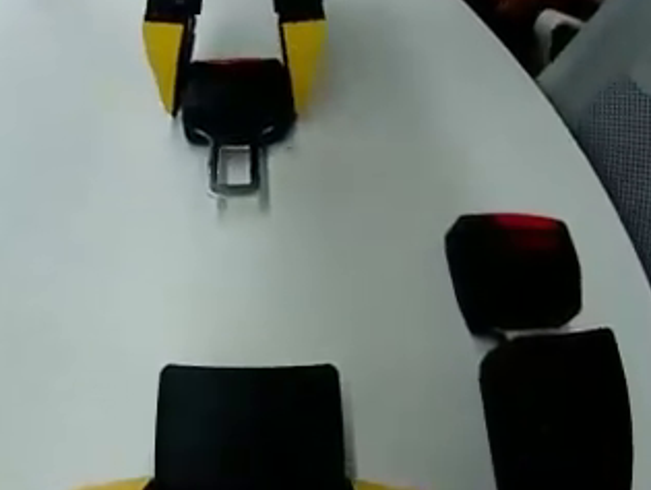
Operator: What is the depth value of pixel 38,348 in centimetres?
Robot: It's about 13.2 centimeters away.
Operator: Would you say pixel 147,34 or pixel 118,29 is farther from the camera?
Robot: Pixel 118,29 is deeper.
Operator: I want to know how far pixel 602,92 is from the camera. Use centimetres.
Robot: That's 26.7 centimeters.
